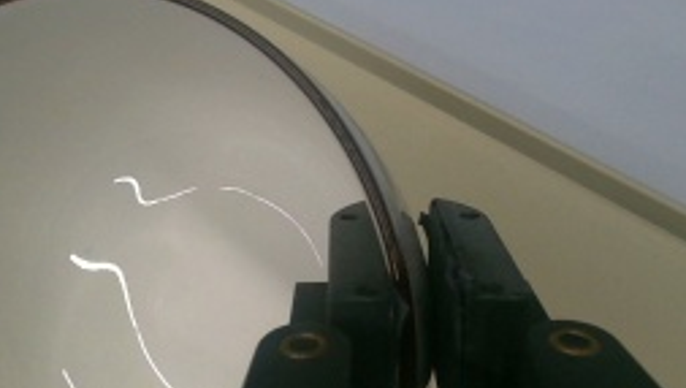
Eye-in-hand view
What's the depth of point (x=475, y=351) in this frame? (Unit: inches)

3 in.

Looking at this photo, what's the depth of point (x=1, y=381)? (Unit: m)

0.16 m, roughly.

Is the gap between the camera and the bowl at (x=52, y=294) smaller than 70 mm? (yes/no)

no

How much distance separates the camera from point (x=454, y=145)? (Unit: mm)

Roughly 272 mm.

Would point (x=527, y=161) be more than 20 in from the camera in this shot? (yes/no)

no

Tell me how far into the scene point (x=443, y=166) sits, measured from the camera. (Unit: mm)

271 mm.

